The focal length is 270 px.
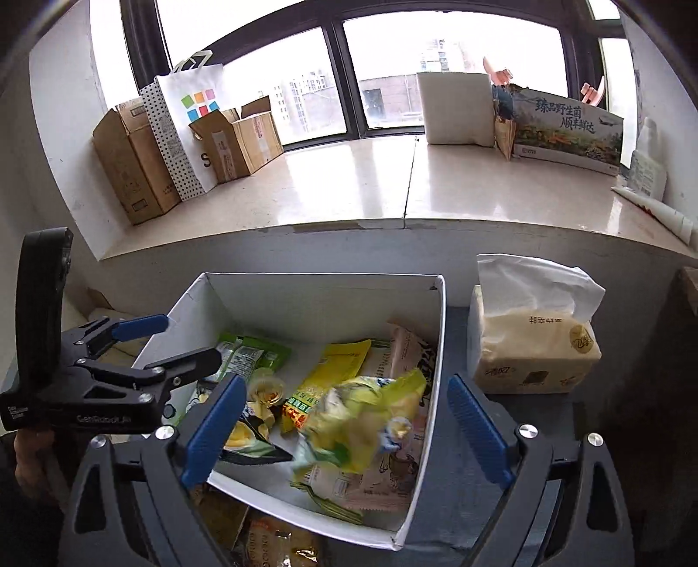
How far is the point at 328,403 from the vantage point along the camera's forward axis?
0.18 meters

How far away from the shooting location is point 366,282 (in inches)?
9.70

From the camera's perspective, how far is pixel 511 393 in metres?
0.23

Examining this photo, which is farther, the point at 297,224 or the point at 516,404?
the point at 297,224

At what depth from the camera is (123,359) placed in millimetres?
801

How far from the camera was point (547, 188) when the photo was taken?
0.29 meters

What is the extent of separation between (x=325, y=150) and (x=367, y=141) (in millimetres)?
123

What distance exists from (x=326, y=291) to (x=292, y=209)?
17.1 centimetres

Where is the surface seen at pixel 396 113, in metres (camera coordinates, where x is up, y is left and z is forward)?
(0.566, -0.157, 0.649)

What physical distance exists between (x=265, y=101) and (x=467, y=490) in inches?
39.66

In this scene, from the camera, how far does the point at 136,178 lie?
0.54 meters

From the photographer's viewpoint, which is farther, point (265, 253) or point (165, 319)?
point (265, 253)

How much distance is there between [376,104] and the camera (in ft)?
2.10

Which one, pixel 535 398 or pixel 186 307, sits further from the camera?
pixel 186 307

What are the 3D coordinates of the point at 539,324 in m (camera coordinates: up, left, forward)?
(-0.021, -0.180, 0.199)

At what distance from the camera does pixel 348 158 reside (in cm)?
52.8

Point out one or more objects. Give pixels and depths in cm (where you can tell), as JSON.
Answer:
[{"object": "tissue pack", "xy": [532, 344], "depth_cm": 19.3}, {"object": "white open box", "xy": [331, 300], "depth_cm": 27.5}, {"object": "white block", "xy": [458, 109], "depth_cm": 43.0}, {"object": "printed carton", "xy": [567, 127]}, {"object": "yellow-green bag", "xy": [361, 418], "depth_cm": 16.4}, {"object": "white paper bag", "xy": [184, 129], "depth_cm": 51.8}]

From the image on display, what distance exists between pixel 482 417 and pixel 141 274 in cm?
73.2
